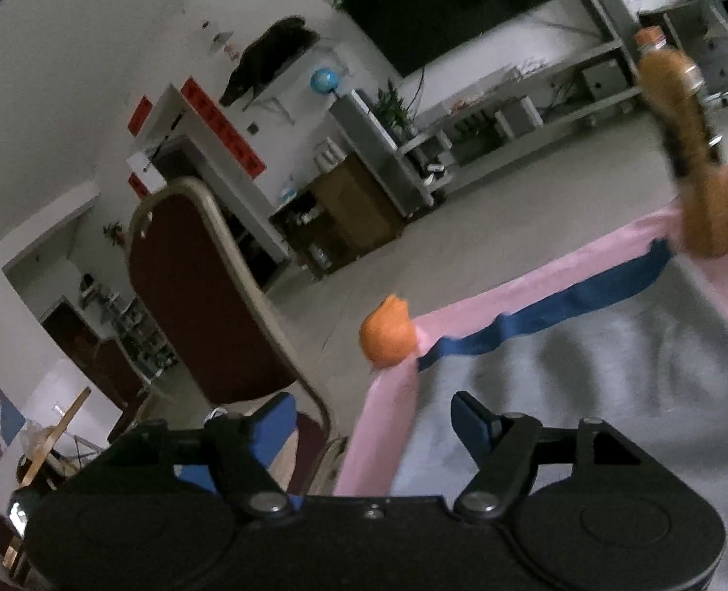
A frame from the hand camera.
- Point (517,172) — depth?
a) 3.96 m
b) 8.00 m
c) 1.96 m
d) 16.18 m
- c
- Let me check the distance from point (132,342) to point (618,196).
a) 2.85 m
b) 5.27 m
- b
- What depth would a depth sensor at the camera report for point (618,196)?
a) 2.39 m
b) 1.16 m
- b
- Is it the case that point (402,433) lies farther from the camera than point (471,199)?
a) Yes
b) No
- b
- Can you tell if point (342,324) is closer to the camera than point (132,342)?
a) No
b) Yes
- b
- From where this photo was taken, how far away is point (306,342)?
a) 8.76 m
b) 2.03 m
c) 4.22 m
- b
